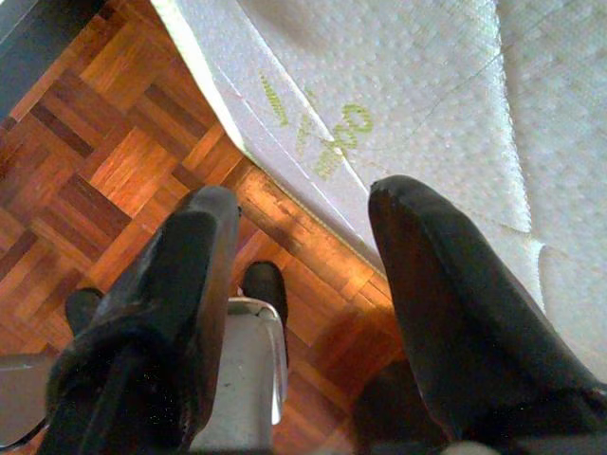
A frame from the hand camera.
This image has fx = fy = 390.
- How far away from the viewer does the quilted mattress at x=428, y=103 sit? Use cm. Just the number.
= 15.5
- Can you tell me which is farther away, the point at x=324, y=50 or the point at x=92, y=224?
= point at x=92, y=224
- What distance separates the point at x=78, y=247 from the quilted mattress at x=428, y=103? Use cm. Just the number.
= 72.8
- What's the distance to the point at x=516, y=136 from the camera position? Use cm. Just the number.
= 13.7
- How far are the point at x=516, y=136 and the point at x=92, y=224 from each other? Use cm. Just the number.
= 73.6
